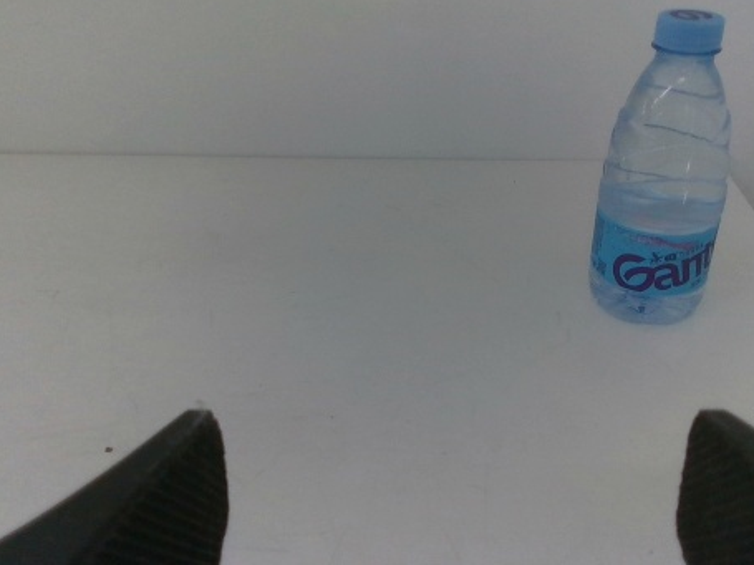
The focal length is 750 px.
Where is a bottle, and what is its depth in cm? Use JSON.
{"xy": [663, 186], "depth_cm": 38.9}
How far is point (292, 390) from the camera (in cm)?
38.3
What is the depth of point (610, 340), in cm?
42.0
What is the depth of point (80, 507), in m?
0.086
